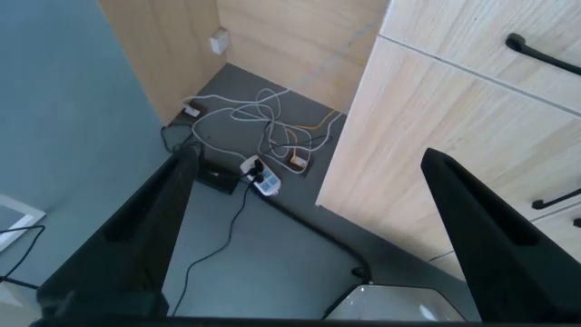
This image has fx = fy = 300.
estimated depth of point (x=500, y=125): 50 cm
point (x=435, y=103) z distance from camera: 52 cm
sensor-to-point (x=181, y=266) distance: 99 cm
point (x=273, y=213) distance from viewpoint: 110 cm
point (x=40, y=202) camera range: 102 cm
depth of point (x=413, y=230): 91 cm
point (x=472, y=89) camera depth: 47 cm
